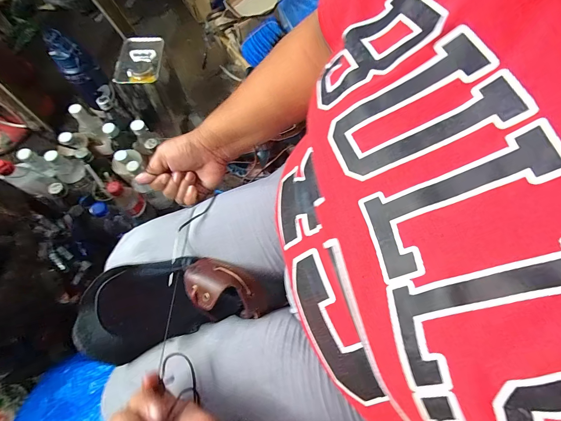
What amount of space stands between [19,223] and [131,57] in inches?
19.13

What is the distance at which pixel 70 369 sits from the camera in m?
0.471

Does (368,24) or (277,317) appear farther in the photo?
(277,317)

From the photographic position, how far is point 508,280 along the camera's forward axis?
0.377 feet

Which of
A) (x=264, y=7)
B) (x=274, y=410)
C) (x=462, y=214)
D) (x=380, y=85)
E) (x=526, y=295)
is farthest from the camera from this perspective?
(x=264, y=7)

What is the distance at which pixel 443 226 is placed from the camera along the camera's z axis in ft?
0.441

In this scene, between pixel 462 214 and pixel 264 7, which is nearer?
pixel 462 214

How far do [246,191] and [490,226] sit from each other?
287 mm

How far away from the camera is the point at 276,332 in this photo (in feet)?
1.023

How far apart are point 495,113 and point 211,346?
0.309 m

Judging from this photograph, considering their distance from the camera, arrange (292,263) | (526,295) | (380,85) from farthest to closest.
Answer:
(292,263), (380,85), (526,295)

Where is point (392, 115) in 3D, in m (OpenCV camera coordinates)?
(0.058, -0.049, 0.150)

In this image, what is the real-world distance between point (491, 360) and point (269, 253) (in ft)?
0.818

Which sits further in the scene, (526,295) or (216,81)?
(216,81)

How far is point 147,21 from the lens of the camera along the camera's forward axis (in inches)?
44.15

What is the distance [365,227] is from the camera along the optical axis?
16.0cm

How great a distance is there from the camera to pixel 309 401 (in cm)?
27.2

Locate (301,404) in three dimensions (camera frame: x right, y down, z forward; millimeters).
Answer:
(19, 181, 271)

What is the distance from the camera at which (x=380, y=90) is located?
154mm

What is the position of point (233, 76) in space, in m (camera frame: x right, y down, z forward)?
(-0.167, -0.480, 1.039)

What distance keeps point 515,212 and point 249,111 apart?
29.4cm

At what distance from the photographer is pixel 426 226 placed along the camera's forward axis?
13.9cm

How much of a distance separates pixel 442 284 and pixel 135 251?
32.9 centimetres
